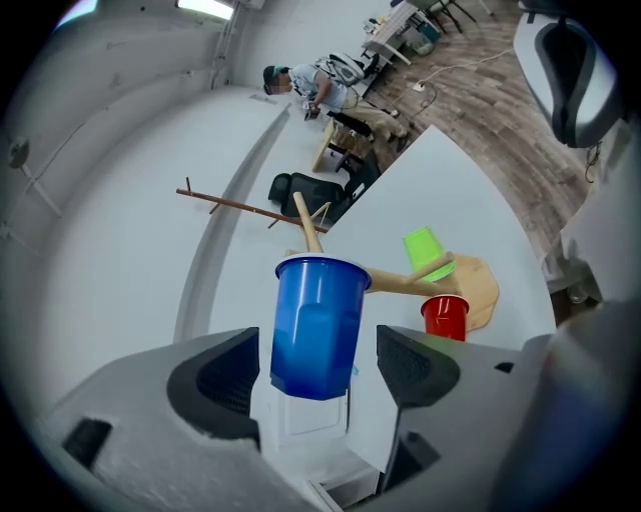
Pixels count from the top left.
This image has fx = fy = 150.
### Locate the green plastic cup and estimate the distance from the camera (millimetres).
(430, 251), 190 millimeters

### How far does the red plastic cup lie from the point of view of this shot in millimetres? Reply in plain English.
Approximately 162 millimeters.

### Which of the blue plastic cup and the point at (306, 181) is the camera farther from? Reply in plain English.
The point at (306, 181) lies farther out.

